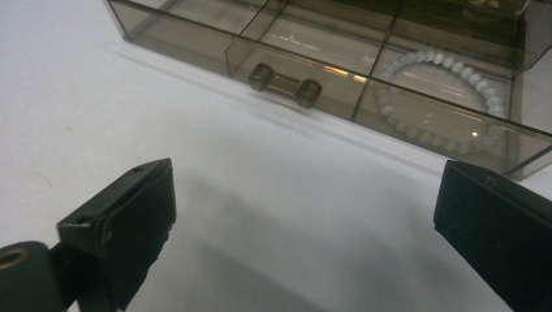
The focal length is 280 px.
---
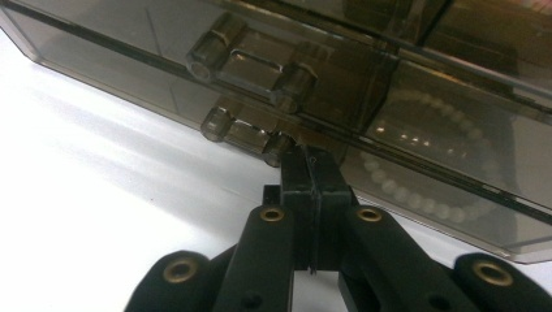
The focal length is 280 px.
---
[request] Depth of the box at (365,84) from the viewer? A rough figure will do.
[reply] The camera is 7 centimetres from the box at (365,84).
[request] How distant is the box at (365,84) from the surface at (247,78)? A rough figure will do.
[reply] My estimate is 3 centimetres.
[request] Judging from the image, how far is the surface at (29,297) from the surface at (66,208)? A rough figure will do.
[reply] Around 3 centimetres, point to point.
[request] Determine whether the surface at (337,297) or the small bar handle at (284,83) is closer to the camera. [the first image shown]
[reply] the surface at (337,297)
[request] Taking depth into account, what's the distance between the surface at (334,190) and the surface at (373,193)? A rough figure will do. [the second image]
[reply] I get 6 centimetres.
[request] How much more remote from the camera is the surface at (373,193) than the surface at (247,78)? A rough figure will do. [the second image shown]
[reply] By about 4 centimetres.
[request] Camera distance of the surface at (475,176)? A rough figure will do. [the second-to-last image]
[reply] The surface at (475,176) sits about 7 centimetres away.
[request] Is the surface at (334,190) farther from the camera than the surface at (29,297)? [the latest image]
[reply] No.
